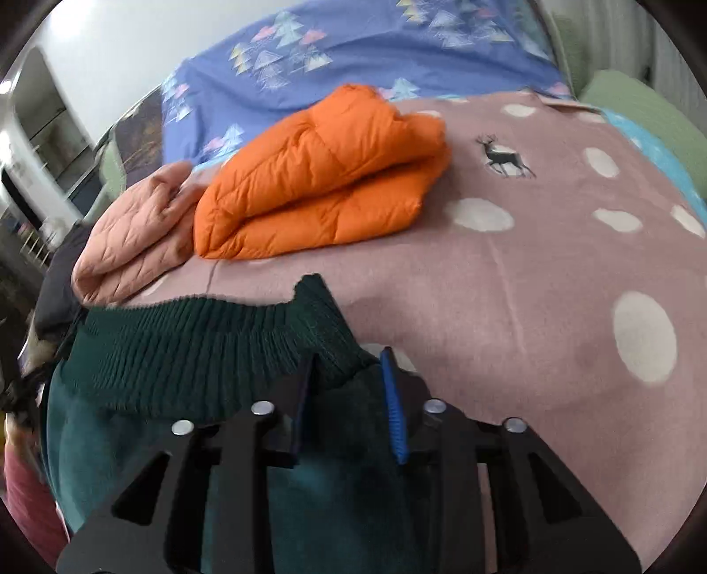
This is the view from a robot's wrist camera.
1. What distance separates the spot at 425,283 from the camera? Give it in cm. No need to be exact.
Approximately 17 cm.
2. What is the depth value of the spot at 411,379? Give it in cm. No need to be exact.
Approximately 10 cm.
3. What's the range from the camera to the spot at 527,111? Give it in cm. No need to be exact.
Approximately 34 cm.
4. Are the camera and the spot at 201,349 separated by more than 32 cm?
No.
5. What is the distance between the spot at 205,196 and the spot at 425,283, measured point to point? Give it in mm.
Approximately 212 mm.
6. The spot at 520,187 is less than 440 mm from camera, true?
Yes.
